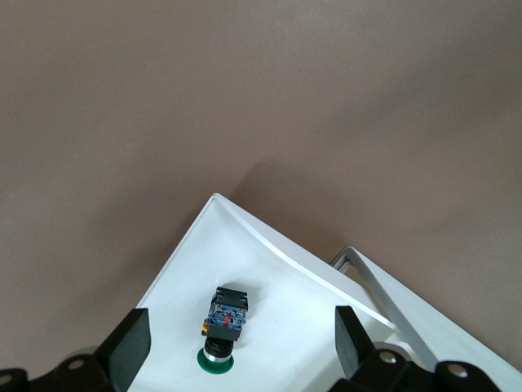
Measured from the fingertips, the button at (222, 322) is 6 inches away.
